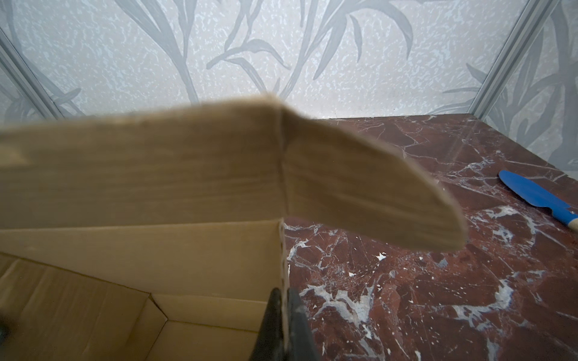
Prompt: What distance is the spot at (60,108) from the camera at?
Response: roughly 570 millimeters

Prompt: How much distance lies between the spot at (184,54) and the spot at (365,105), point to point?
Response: roughly 498 millimeters

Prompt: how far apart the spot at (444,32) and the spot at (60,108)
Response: roughly 1026 millimeters

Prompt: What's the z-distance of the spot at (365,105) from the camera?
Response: roughly 591 millimeters

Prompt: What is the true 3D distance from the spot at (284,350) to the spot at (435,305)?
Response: roughly 256 millimeters

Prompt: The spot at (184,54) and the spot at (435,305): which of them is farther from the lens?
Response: the spot at (184,54)

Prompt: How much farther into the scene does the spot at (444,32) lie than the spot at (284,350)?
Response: roughly 426 millimeters

